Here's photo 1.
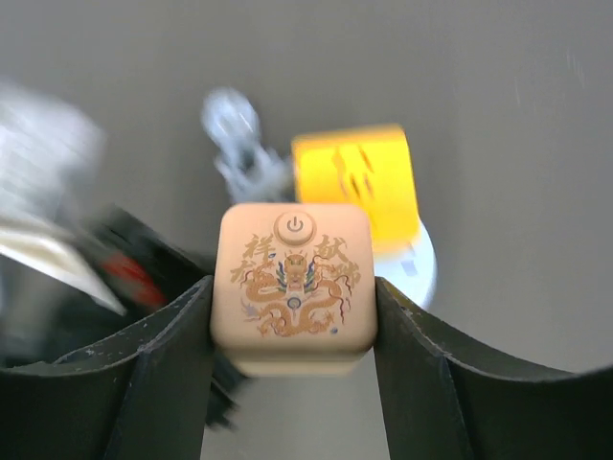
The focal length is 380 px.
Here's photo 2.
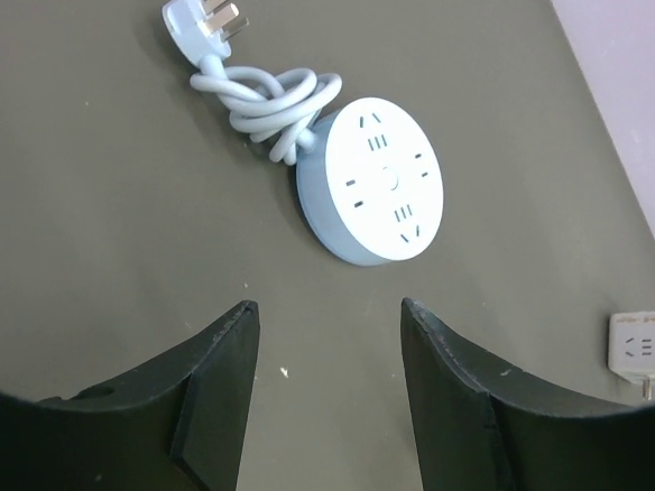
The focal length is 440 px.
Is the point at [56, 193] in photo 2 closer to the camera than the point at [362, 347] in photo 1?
No
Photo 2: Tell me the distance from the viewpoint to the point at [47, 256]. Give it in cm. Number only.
18.8
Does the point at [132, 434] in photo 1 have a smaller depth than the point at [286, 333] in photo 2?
Yes
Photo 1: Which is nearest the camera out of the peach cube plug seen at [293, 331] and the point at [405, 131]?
peach cube plug seen at [293, 331]
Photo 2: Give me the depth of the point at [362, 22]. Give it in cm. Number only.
33.2
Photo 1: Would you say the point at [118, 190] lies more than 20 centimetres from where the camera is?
Yes
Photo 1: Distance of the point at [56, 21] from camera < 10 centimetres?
No
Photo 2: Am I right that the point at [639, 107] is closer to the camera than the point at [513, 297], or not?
No
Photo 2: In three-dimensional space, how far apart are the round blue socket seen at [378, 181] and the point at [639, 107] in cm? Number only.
47.8
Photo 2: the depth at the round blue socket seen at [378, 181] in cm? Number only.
26.6
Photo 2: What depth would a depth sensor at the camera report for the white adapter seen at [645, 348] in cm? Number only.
40.7
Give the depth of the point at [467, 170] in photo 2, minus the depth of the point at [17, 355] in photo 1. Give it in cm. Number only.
22.8
